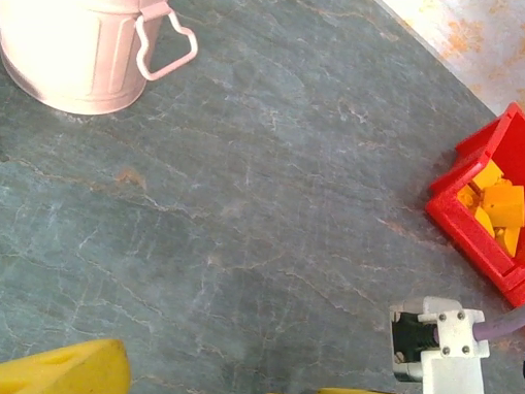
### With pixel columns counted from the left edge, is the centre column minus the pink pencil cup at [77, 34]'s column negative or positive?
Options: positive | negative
positive

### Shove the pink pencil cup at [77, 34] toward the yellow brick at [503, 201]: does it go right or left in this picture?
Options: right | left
right

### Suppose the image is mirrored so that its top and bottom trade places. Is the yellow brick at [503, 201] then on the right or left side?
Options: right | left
right

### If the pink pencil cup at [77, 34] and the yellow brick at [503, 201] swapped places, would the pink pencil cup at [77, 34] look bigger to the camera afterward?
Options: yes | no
no

